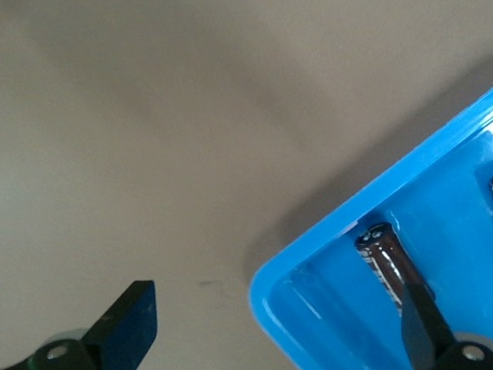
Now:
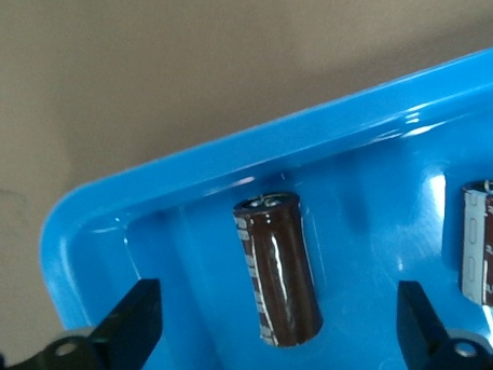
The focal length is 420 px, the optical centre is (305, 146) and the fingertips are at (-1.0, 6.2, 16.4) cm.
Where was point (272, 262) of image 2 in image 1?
[391, 269]
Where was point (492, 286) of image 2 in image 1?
out of view
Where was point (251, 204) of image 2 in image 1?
[364, 239]
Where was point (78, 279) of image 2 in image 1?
[281, 321]
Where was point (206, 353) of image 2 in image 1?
[365, 334]
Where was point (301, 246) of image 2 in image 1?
[404, 253]
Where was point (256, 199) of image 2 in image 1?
[365, 234]
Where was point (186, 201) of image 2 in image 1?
[323, 251]
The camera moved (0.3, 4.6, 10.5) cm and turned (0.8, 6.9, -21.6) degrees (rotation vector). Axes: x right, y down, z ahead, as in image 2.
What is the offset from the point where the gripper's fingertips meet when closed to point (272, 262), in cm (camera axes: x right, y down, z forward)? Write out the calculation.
In image 1: (391, 269)
Lens distortion: small
Without the rotation = (391, 269) rotated by (-0.8, -6.9, 21.6) degrees = (289, 288)
Disparity in y = 288 - 262 = 26 px
Pixels from centre = 288 - 146 = 142 px
Depth = (focal length · move down - pixels from centre · move ahead) / disparity = (420 · 4.6 - 142 · 10.5) / 26 = (1932 - 1491) / 26 = 441 / 26 = 17.0 cm
Right of the camera = (x - centre x) · depth / focal length = (272 - 305) · 17.0 / 420 = -1.3 cm
Down from the camera = (y - centre y) · depth / focal length = (262 - 146) · 17.0 / 420 = 4.7 cm
Offset = (right, down, depth) - fingertips = (-1.3, 4.7, 17.0) - (-1.0, 6.2, 16.4) = (-0.3, -1.5, 0.6) cm
Would the fingertips close on that exact spot? maybe
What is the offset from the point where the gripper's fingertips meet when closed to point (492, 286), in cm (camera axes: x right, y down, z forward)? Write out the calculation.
In image 1: out of view, so can't triangulate
Depth by eye ≈ 16.5 cm
Right of the camera = (x - centre x) · depth / focal length = (492 - 305) · 16.5 / 420 = 7.3 cm
Down from the camera = (y - centre y) · depth / focal length = (286 - 146) · 16.5 / 420 = 5.5 cm
Offset = (right, down, depth) - fingertips = (7.3, 5.5, 16.5) - (-1.0, 6.2, 16.4) = (8.3, -0.7, 0.1) cm
Would the fingertips close on that exact spot? no
